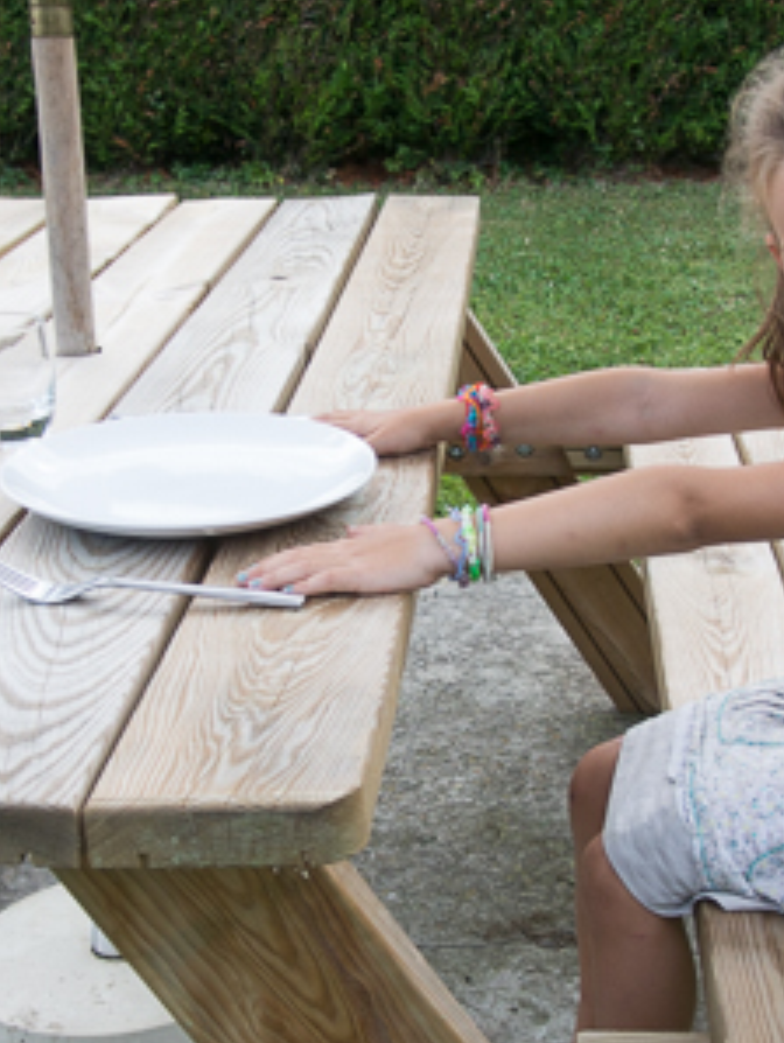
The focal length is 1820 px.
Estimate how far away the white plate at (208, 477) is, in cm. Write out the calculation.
Opposite edges: (0, 474), (374, 474)
Physical span: about 39.4 cm
Span in the image = 374 - 0 = 374 px
Distance = focal length * physical span / span in the image = 1820 * 39.4 / 374 = 191.7 cm
